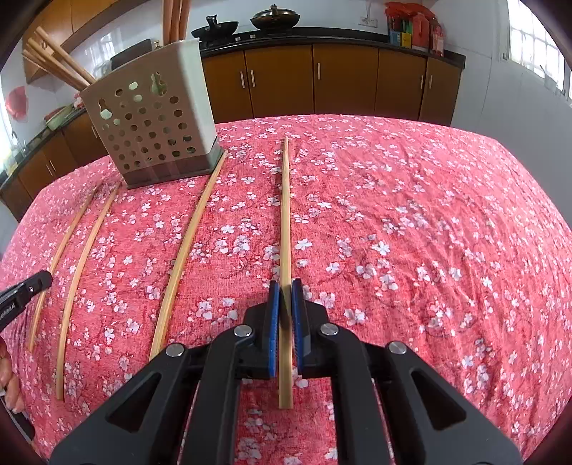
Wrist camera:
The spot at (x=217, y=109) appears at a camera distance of 113cm.
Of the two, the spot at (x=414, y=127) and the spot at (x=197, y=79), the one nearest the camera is the spot at (x=197, y=79).
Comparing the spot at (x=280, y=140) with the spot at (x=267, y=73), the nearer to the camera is the spot at (x=280, y=140).
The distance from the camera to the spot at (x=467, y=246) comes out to 14cm.
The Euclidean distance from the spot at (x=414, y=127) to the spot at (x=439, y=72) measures 142cm.
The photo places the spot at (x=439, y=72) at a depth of 93cm.
